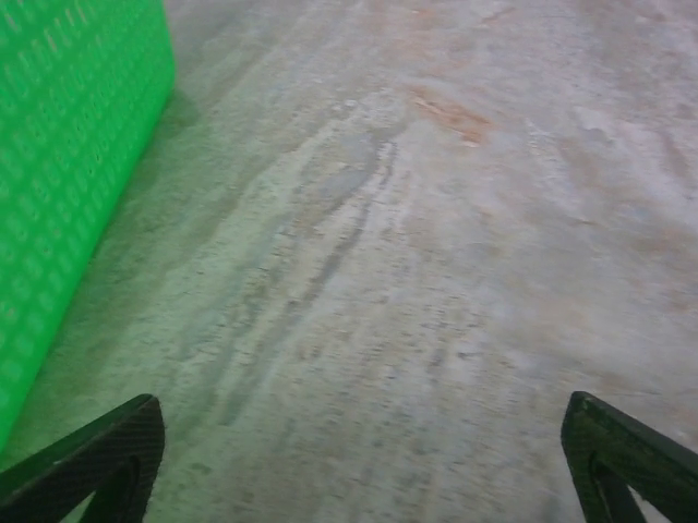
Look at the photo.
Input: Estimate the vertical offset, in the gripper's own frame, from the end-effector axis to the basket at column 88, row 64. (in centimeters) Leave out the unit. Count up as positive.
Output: 7.0
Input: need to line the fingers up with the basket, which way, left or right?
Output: left
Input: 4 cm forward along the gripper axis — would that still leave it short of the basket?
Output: Yes
